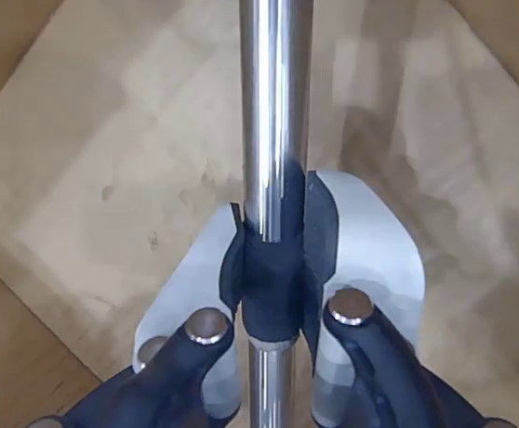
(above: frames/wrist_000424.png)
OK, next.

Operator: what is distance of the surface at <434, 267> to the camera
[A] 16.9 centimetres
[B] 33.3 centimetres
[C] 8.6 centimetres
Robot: [A] 16.9 centimetres
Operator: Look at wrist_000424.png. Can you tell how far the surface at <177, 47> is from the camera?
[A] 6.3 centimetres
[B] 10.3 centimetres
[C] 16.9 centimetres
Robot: [C] 16.9 centimetres
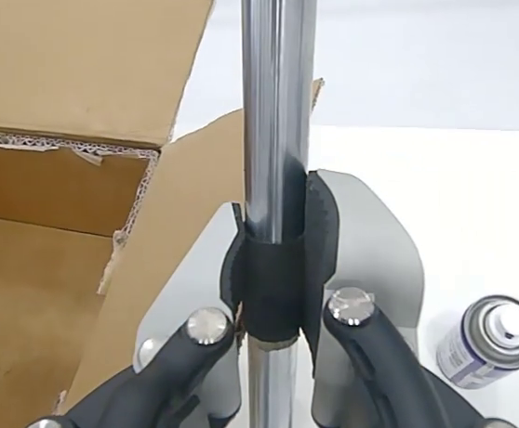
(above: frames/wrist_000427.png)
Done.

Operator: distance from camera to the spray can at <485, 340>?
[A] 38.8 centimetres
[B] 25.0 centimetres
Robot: [B] 25.0 centimetres
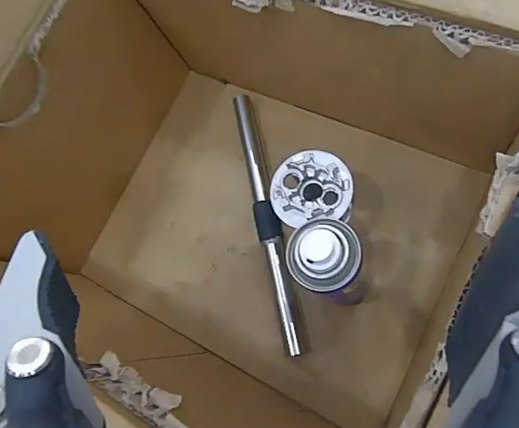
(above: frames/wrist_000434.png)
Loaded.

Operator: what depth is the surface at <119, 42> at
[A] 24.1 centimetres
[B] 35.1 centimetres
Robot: [B] 35.1 centimetres
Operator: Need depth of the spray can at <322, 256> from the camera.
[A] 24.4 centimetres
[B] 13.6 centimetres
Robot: [A] 24.4 centimetres
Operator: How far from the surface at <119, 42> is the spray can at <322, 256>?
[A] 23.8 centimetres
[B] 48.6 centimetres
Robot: [A] 23.8 centimetres
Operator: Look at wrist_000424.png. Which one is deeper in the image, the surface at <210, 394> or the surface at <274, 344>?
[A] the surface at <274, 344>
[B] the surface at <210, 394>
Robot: [A] the surface at <274, 344>
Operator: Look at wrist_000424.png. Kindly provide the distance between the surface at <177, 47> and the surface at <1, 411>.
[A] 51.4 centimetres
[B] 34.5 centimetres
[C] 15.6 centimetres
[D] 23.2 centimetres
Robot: [C] 15.6 centimetres
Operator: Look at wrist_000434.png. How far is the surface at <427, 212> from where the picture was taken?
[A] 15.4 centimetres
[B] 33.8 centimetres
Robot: [B] 33.8 centimetres
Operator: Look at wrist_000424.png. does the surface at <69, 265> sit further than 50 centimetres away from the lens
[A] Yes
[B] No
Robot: [B] No
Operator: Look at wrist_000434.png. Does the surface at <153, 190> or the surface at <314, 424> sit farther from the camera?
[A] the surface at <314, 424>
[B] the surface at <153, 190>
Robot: [B] the surface at <153, 190>
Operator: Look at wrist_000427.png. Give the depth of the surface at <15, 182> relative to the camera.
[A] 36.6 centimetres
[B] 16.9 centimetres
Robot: [A] 36.6 centimetres
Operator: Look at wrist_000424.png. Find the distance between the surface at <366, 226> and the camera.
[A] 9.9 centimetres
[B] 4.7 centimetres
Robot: [A] 9.9 centimetres
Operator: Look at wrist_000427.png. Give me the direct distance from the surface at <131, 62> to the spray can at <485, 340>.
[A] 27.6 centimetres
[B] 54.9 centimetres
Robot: [A] 27.6 centimetres
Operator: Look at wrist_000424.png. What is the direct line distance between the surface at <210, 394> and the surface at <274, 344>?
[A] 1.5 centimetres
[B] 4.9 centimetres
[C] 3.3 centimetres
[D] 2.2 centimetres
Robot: [B] 4.9 centimetres
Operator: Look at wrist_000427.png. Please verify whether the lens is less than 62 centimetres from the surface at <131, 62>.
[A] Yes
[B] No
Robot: [A] Yes
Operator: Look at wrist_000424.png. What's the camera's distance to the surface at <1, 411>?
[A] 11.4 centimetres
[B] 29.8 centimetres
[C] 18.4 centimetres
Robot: [C] 18.4 centimetres
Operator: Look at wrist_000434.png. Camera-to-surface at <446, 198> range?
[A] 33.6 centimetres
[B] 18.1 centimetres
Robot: [A] 33.6 centimetres
